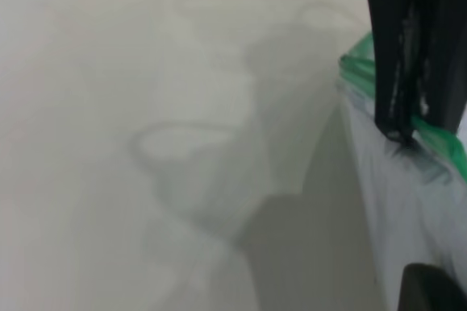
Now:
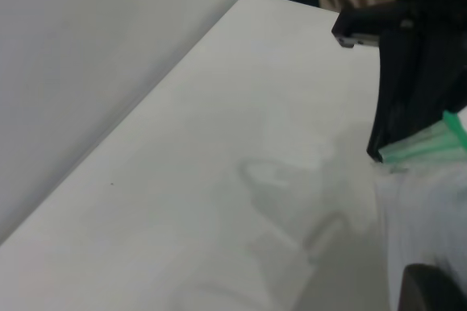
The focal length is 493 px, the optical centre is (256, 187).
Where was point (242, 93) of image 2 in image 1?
out of view
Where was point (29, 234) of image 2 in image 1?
out of view
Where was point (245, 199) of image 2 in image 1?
[118, 134]
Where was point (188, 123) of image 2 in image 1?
[34, 35]
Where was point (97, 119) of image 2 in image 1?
out of view
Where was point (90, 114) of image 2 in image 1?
out of view
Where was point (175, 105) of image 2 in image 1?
[15, 12]
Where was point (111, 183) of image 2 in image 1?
out of view
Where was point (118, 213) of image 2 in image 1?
out of view
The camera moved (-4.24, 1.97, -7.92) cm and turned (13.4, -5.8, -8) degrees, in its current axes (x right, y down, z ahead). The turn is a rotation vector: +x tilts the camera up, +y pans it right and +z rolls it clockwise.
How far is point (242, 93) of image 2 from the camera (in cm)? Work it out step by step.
Same point in image 1: out of view, so can't triangulate
Depth ≈ 48.8 cm
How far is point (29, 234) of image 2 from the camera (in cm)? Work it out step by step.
Same point in image 1: out of view, so can't triangulate
Depth ≈ 36.7 cm
